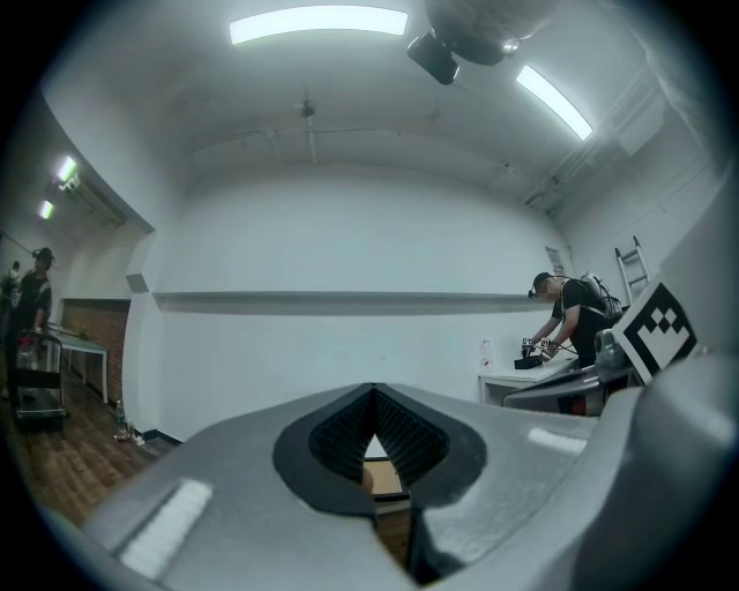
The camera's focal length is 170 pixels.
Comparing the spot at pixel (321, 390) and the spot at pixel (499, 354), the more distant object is the spot at pixel (499, 354).
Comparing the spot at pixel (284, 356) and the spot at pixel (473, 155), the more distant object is the spot at pixel (473, 155).
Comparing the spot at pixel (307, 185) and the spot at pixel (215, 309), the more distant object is the spot at pixel (307, 185).
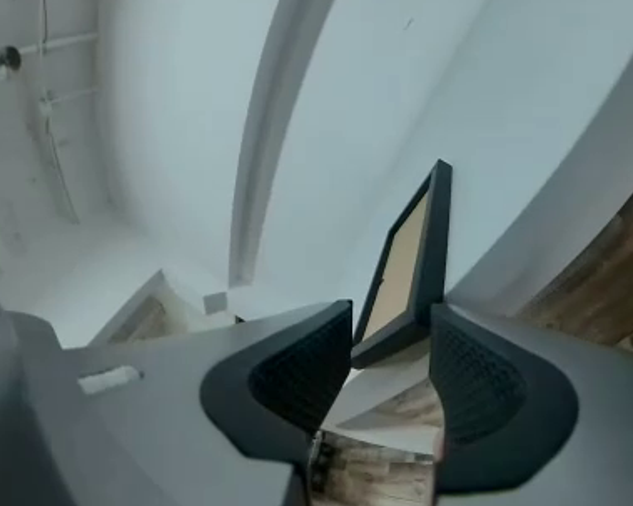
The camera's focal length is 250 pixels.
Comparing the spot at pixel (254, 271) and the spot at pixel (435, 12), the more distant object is the spot at pixel (254, 271).
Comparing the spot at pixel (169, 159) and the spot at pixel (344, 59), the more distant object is the spot at pixel (169, 159).
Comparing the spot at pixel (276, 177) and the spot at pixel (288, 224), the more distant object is the spot at pixel (288, 224).
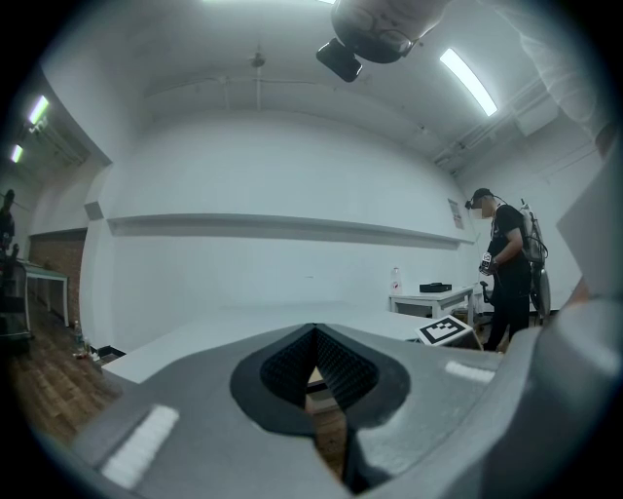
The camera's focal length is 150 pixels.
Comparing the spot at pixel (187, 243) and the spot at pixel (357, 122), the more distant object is the spot at pixel (357, 122).
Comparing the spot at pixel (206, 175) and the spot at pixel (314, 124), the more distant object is the spot at pixel (314, 124).
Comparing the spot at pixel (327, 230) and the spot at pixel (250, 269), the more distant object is the spot at pixel (327, 230).
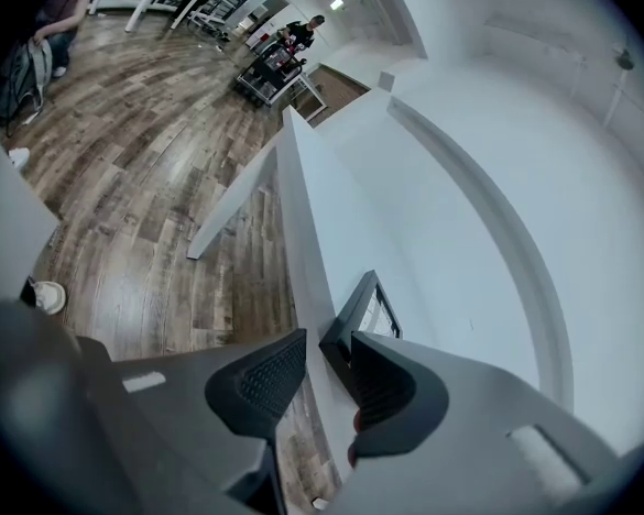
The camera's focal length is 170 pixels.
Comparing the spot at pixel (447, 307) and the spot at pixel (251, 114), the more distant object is the spot at pixel (251, 114).
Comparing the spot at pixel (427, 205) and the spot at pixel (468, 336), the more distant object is the spot at pixel (427, 205).
